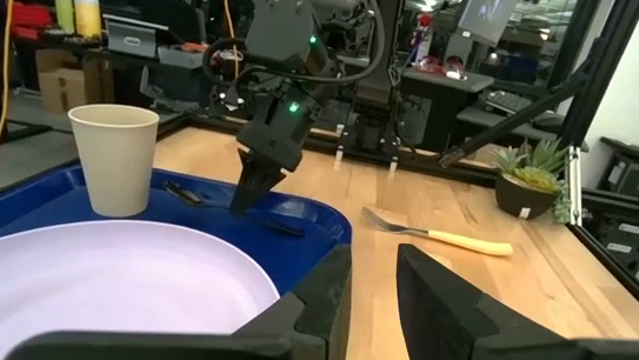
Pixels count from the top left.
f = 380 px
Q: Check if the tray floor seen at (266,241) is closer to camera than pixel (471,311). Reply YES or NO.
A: NO
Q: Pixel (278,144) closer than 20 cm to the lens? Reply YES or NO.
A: NO
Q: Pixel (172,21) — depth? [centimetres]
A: 224.0 cm
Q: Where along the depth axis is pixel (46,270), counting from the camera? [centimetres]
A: 32.3 cm
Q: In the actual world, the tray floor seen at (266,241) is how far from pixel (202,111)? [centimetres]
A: 52.0 cm
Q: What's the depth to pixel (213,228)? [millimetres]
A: 450 mm
